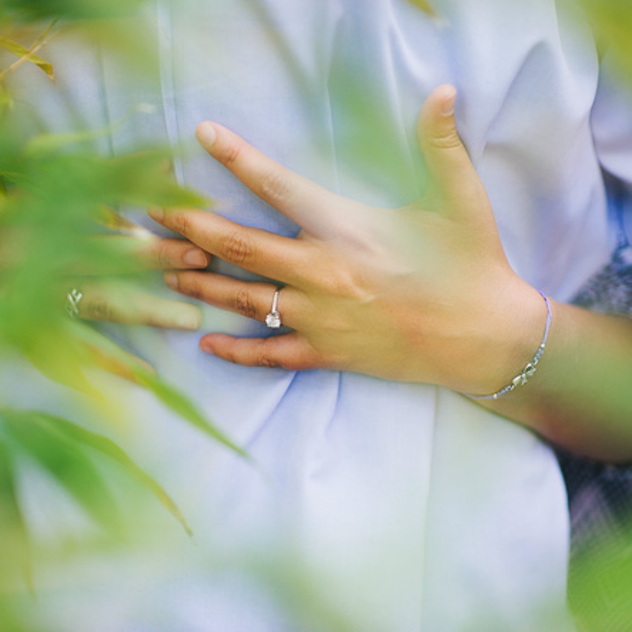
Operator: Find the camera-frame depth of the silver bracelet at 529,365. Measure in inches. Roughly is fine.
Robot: The camera is 22 in from the silver bracelet at 529,365.
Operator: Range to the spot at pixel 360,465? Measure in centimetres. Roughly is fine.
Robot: I'd say 53 cm.
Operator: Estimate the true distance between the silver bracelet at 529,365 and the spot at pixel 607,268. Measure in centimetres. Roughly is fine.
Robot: Estimated: 8 cm.
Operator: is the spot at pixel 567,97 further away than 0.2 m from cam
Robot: Yes.
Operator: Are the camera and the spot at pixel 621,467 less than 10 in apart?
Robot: No.
